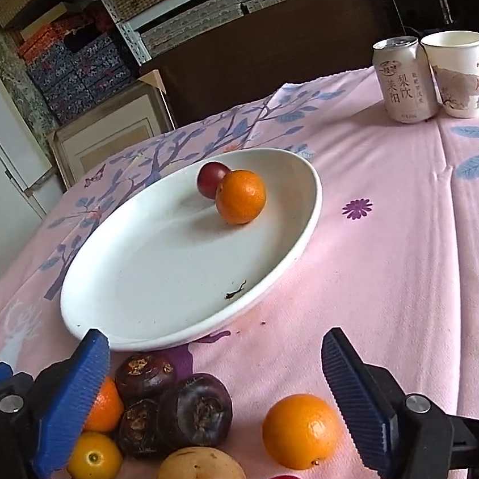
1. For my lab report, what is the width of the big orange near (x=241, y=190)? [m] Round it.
Around 0.04m, I'd say.
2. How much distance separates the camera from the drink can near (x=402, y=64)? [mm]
Depth: 286mm.
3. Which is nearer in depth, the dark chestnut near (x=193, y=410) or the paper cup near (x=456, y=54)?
Pretty sure it's the dark chestnut.
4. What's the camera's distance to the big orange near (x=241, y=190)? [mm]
The big orange near (x=241, y=190) sits about 290mm away.
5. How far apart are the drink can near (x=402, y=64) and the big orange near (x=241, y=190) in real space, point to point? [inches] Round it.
It's about 9in.
